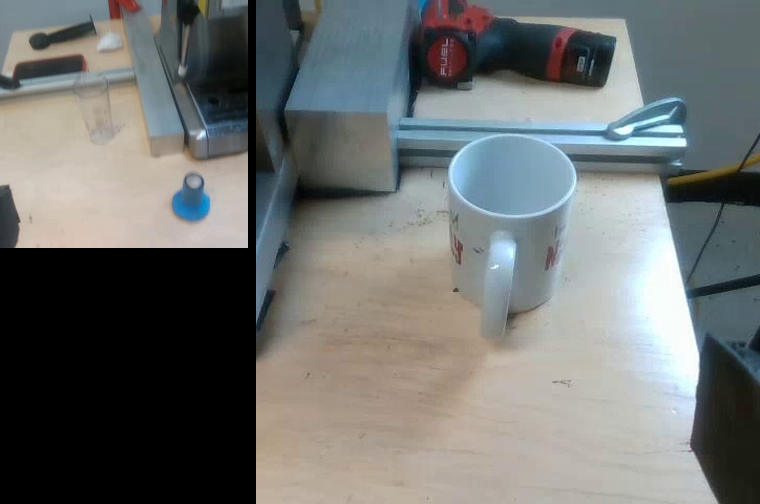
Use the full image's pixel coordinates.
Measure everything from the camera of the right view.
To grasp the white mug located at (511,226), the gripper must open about 8 cm.
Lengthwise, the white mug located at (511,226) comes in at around 12 cm.
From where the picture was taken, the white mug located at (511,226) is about 39 cm away.
